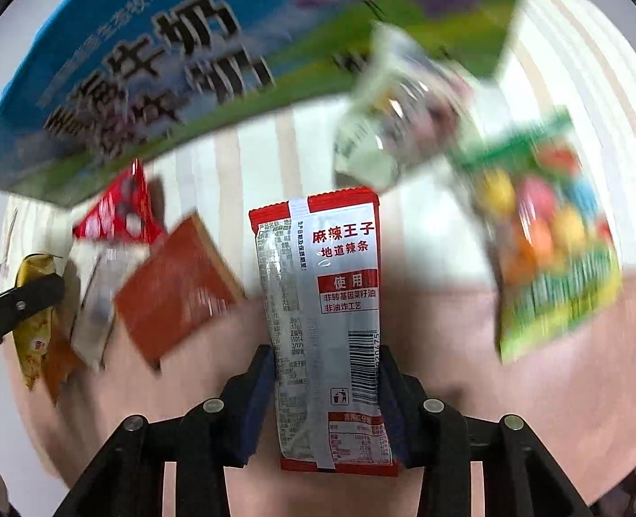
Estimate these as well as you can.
closest to cam between point (163, 351) and point (279, 331)?
Point (279, 331)

Please report the distance between the lens and point (170, 319). (in cm) A rough figure will do.
13 centimetres

Give me the range from the camera to point (108, 294). (in cm) A rough figure will do.
14 centimetres

Compare the depth of point (242, 258) and point (402, 401); which is closer to the camera?
Point (402, 401)

